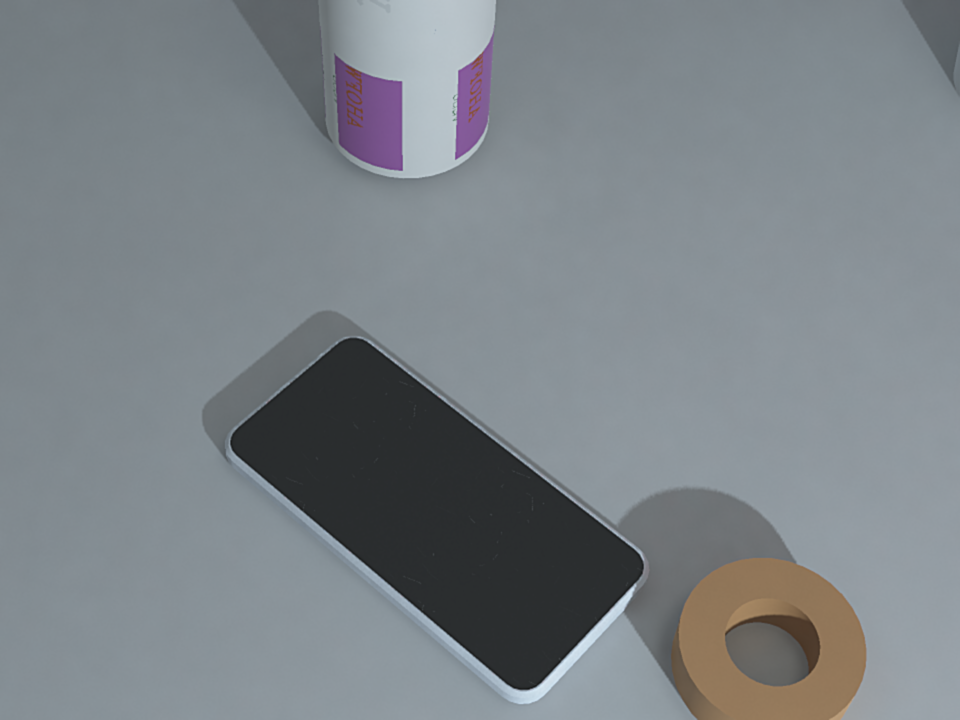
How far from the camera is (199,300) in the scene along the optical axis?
632 mm

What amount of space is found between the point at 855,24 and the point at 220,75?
28.8 cm

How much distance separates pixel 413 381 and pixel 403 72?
11.8 cm

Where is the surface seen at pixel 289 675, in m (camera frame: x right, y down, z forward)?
(-0.065, 0.107, 0.544)

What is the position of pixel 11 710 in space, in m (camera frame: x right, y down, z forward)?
(-0.156, 0.116, 0.534)

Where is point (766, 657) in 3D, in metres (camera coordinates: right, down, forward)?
(0.099, 0.103, 0.555)

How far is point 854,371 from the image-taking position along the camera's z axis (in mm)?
625

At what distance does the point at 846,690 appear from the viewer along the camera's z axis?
1.733 feet

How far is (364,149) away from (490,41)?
2.70 inches

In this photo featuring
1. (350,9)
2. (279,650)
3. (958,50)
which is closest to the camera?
(279,650)

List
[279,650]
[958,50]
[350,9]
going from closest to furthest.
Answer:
1. [279,650]
2. [350,9]
3. [958,50]

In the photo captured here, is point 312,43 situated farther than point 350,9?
Yes

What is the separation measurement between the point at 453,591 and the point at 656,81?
0.884 feet

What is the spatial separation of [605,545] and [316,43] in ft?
0.916

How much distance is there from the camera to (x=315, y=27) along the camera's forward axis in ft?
2.364

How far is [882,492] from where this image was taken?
23.39 inches

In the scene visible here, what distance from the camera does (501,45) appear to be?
719mm

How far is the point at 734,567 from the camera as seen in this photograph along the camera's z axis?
0.553 metres

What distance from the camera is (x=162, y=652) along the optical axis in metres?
0.547

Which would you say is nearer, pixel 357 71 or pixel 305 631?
pixel 305 631

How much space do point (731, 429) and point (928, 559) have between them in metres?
0.086

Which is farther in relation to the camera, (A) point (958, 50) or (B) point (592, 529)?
(A) point (958, 50)

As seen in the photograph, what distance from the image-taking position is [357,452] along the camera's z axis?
586mm
